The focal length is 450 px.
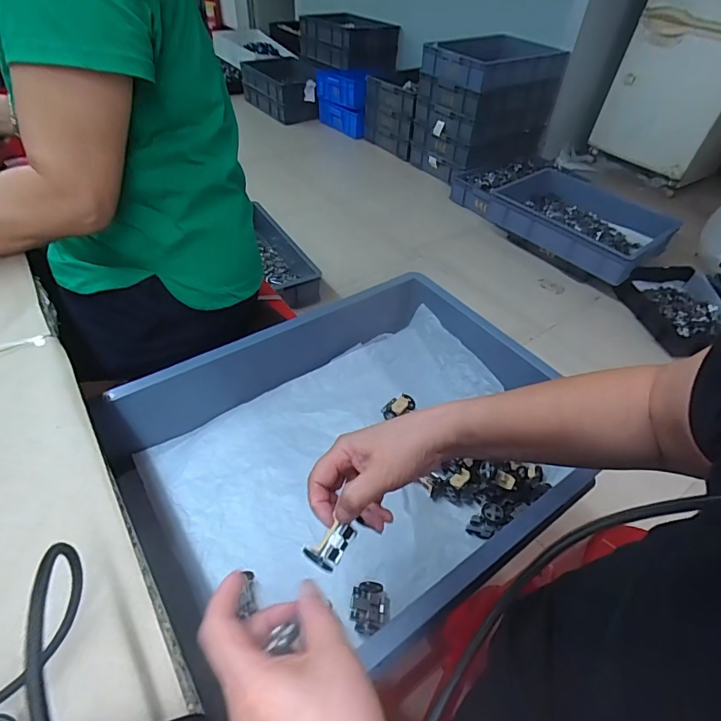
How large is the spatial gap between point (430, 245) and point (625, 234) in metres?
0.784

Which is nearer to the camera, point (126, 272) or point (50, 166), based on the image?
point (50, 166)

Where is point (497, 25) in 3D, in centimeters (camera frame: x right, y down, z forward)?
(70.3, -171.3, 231.2)

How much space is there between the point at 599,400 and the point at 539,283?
1577 mm

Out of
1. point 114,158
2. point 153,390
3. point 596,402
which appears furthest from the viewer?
point 153,390

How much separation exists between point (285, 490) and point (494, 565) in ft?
0.945

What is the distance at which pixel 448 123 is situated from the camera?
2279mm

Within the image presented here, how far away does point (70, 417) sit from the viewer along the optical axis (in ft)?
1.157

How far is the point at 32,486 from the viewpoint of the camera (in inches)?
12.15

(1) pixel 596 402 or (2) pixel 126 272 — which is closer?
(1) pixel 596 402

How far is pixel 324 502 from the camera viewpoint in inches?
14.32

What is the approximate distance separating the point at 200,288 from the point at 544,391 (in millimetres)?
468

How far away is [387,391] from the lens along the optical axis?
0.734 m

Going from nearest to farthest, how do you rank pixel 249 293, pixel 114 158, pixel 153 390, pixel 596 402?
pixel 596 402 → pixel 114 158 → pixel 153 390 → pixel 249 293

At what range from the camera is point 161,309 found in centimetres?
62.8

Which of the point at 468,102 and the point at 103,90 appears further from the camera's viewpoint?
the point at 468,102

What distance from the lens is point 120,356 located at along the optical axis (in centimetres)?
67.7

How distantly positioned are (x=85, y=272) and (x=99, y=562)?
17.92 inches

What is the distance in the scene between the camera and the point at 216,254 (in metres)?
0.628

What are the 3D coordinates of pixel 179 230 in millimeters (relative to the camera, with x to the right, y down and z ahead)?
(-236, -170, 590)

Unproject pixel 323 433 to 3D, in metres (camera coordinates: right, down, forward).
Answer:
(-0.055, 0.107, 0.665)

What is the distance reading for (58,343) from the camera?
0.415 meters

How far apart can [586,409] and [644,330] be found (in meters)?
1.483
